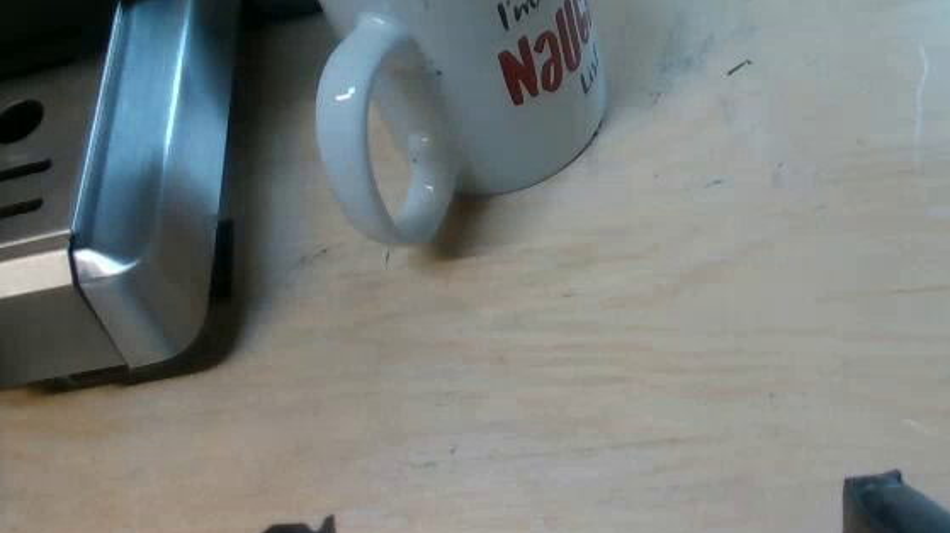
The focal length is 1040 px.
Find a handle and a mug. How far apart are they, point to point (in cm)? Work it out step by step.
Handle: pixel (352, 70), depth ≈ 29.0 cm
Mug: pixel (463, 19), depth ≈ 29.6 cm
Offset across the image ≈ 3.4 cm
Depth offset = 29.6 − 29.0 = 0.6 cm
Total distance = √(offset across the image² + depth offset²) = √(3.4² + 0.6²) = 3.5 cm
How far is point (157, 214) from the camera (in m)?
0.323
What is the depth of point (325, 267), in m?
0.363
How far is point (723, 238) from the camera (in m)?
0.335
